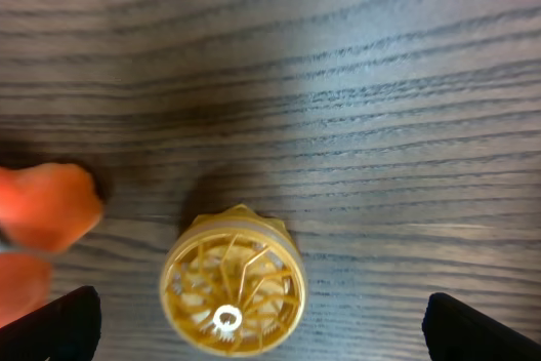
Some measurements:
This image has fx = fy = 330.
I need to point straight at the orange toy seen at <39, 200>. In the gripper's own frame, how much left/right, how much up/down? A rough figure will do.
Move the gripper 7 centimetres to the left and 2 centimetres up.
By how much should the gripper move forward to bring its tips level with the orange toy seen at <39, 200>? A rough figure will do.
2 centimetres.
